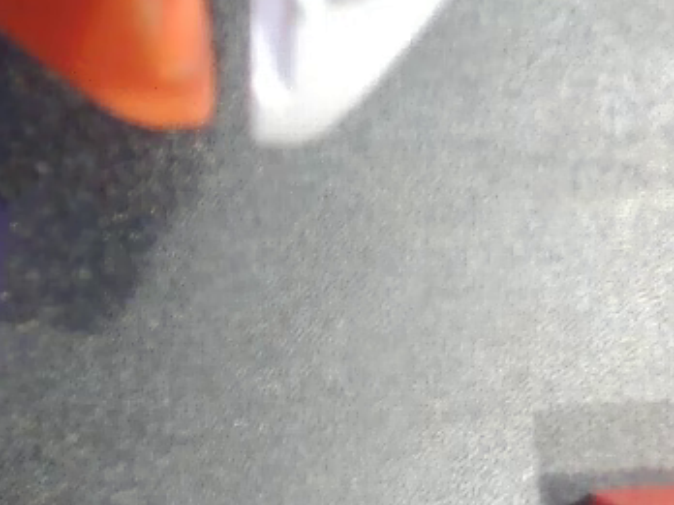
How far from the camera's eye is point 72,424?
162mm

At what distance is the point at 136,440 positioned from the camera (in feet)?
0.53

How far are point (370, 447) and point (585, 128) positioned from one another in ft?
0.16

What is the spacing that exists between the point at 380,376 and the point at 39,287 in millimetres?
46

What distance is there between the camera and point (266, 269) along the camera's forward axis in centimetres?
16.4

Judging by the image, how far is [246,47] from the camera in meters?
0.17

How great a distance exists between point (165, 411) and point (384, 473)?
2.9 centimetres

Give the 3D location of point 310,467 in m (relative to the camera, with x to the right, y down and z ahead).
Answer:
(-0.003, 0.027, 0.161)

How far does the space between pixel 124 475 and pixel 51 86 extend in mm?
52

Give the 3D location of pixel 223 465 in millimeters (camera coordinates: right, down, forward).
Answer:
(-14, 27, 161)

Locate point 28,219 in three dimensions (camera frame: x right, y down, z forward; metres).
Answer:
(-0.040, -0.004, 0.164)

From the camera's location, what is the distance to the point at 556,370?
0.16 metres

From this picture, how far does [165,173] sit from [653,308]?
6.5cm

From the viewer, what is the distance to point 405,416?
6.39 inches

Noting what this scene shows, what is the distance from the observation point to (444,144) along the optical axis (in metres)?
0.17

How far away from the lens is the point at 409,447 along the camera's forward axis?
16.2 cm

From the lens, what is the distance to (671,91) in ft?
0.55
